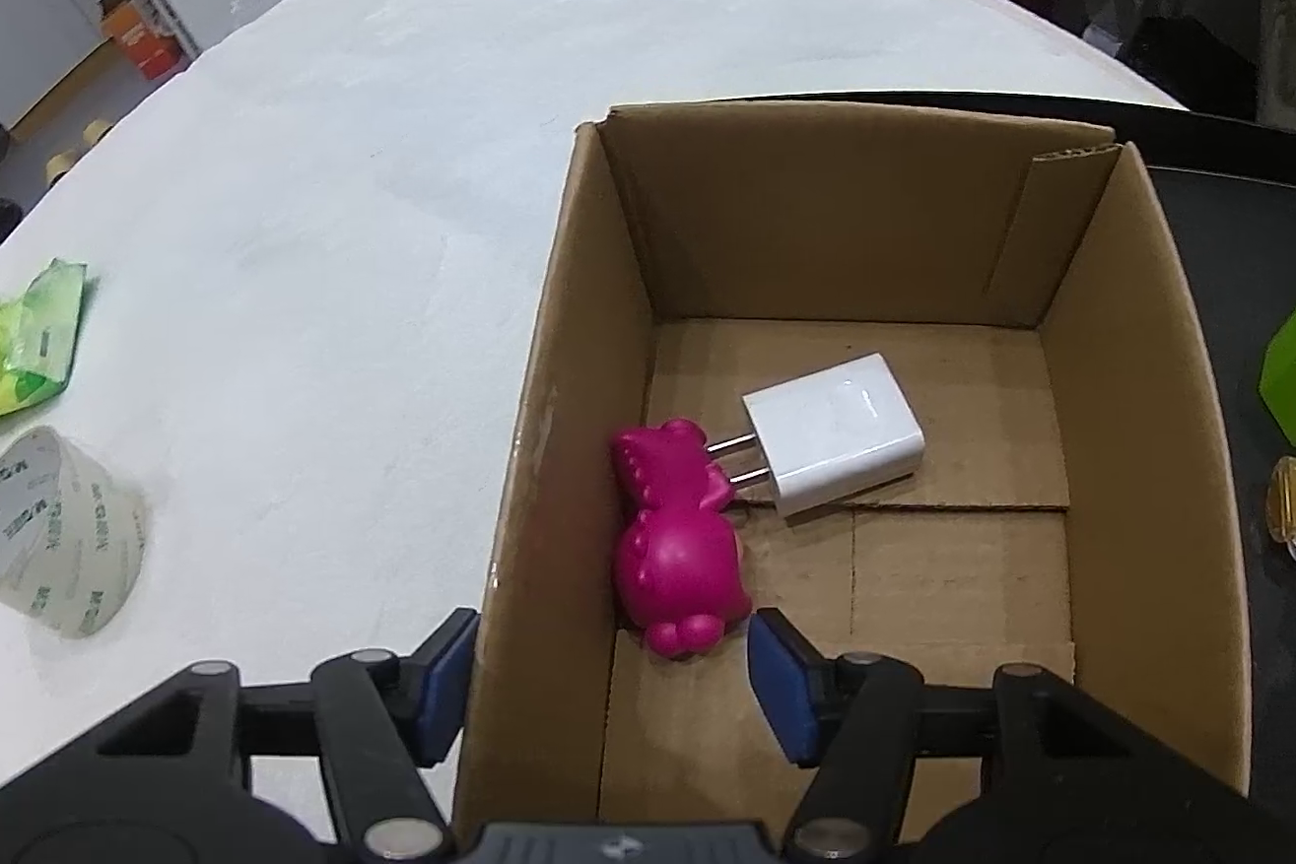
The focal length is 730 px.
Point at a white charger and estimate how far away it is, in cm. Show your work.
Pixel: (835, 433)
Edge pixels: (796, 378), (836, 504)
Size in the image = √((836 − 796)² + (504 − 378)²) = 132 px
Real size ≈ 3.8 cm
Depth = focal length × real size / size in the image = 730 × 3.8 / 132 = 21.0 cm
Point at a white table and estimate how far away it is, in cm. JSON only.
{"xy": [330, 185], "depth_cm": 35.1}
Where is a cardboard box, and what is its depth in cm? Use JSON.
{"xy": [1138, 404], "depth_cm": 14.5}
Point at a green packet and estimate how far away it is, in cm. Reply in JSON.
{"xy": [32, 340], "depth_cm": 33.6}
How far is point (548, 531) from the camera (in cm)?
15.3
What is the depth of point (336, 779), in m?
0.069
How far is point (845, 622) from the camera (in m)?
0.200
